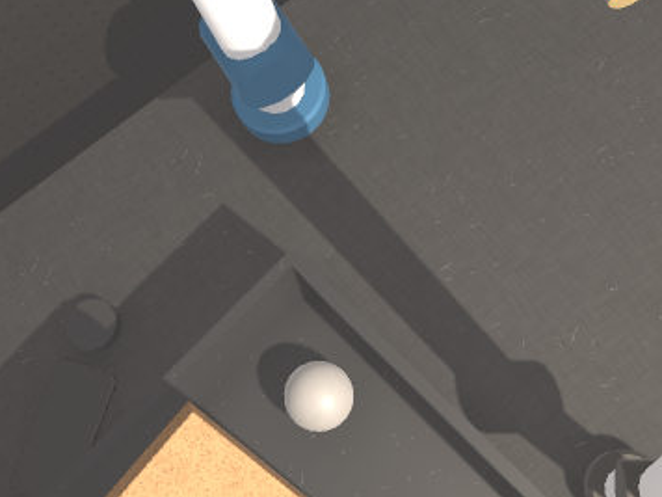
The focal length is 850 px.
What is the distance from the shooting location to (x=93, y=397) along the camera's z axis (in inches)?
34.50

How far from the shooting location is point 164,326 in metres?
0.89

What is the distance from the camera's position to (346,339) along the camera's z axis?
855mm

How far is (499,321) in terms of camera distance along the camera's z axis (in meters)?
0.84

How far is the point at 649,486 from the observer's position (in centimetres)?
56.8

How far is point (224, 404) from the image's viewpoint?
0.86m

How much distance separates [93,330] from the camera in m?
0.89

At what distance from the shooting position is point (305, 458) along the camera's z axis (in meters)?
0.83

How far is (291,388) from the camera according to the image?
0.80m
